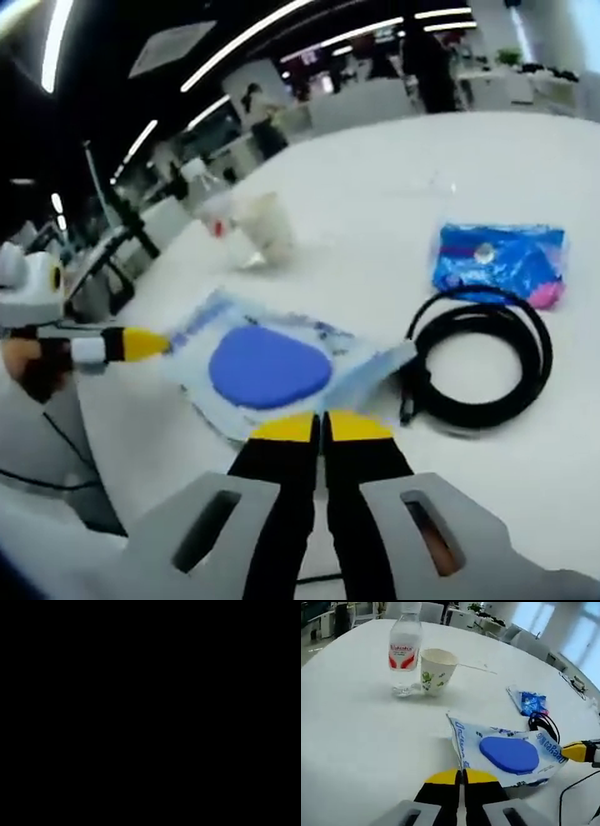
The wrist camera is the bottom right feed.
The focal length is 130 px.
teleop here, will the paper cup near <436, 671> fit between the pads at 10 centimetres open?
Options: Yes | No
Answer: Yes
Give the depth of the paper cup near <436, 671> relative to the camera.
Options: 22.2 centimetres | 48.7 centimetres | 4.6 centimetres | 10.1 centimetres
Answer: 22.2 centimetres
